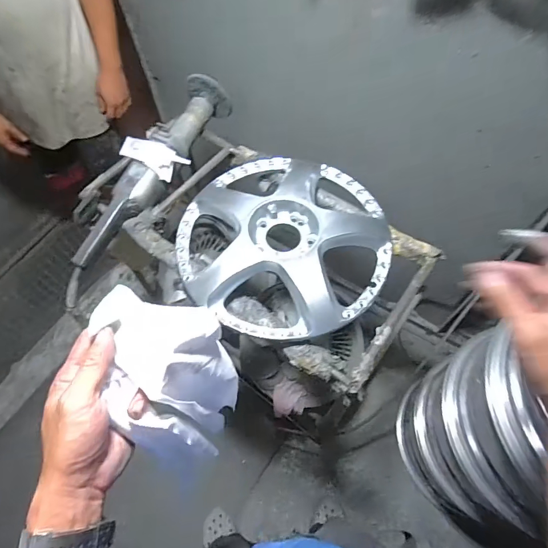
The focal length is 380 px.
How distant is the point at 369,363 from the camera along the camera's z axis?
66.6 centimetres

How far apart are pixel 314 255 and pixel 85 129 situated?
82.9 centimetres

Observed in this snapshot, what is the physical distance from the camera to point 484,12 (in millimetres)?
629

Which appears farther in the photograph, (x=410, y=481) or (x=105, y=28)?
(x=410, y=481)

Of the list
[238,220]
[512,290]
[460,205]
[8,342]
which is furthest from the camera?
[8,342]

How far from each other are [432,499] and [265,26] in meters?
1.360

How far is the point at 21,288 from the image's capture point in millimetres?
1537

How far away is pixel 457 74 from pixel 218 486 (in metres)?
1.234

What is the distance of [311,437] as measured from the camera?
1.224 metres

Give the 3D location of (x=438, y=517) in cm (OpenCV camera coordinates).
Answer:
(48.6, 72.0, 111.1)

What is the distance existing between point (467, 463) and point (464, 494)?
0.643 feet

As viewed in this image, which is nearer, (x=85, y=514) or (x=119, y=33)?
(x=85, y=514)

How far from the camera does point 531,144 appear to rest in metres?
0.735

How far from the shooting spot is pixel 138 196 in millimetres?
810

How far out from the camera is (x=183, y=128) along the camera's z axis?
86.9 centimetres

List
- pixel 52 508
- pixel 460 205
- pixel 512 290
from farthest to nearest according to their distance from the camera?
pixel 460 205 > pixel 512 290 > pixel 52 508

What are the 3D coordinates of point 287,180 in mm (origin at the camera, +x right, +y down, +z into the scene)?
(29, -201, 807)

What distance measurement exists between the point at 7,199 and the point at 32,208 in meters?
0.084

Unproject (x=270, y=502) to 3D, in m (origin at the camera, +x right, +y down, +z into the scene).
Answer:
(-0.011, 0.706, 1.162)

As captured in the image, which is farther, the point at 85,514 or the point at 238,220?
the point at 238,220

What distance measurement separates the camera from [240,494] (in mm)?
1157

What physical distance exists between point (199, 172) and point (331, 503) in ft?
3.413

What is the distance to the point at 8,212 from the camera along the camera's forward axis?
4.813 feet
